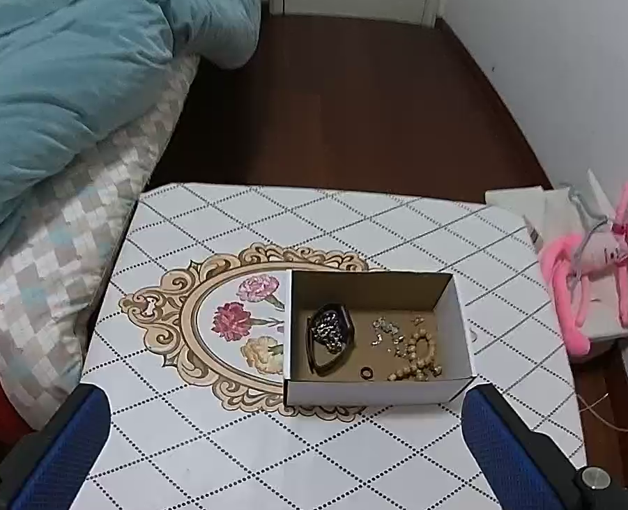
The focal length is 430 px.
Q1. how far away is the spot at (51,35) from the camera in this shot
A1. 55.1 centimetres

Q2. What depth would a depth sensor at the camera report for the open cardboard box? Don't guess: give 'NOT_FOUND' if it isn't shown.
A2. 41.6 centimetres

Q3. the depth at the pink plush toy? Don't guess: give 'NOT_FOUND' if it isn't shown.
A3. 82.2 centimetres

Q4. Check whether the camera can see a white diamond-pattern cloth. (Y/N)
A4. Y

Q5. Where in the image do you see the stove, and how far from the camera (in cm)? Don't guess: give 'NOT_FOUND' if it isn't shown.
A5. NOT_FOUND

